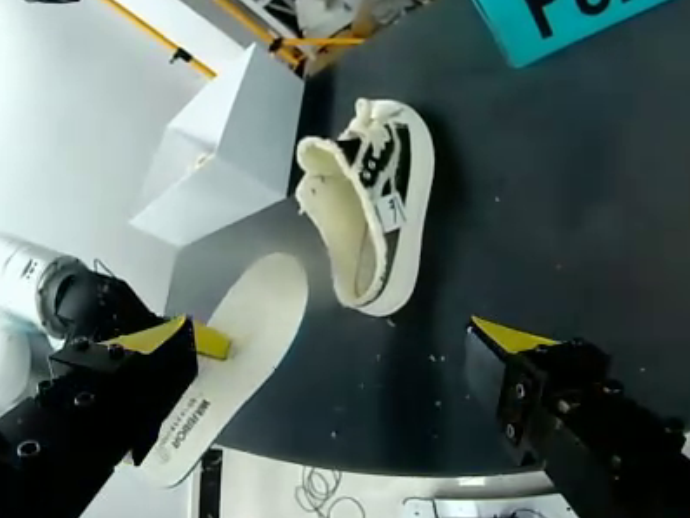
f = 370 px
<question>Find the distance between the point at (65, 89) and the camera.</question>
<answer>~1.24 metres.</answer>
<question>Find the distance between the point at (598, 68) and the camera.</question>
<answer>~0.29 metres.</answer>
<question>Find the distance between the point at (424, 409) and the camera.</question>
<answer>~0.31 metres.</answer>
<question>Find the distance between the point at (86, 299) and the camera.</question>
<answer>~0.28 metres.</answer>
